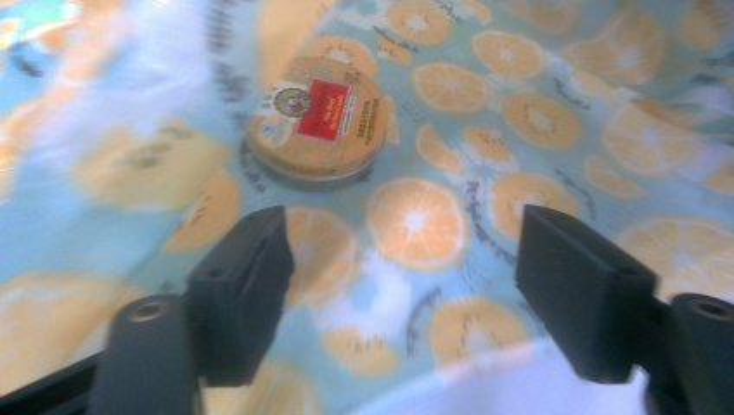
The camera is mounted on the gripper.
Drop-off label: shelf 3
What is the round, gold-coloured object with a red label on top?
A small round tin

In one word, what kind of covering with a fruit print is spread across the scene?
Cloth

How broad is the round tin at <315, 121>, in mm? Use a full sentence.
The physical width of the round tin at <315, 121> comes out to 63 mm.

what depth is the round tin at <315, 121> at
Measure in mm. Use a full sentence.
The z-distance from the camera to the round tin at <315, 121> is 183 mm.

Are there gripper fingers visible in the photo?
Yes, two dark ones.

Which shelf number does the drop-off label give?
The label gives shelf 3.

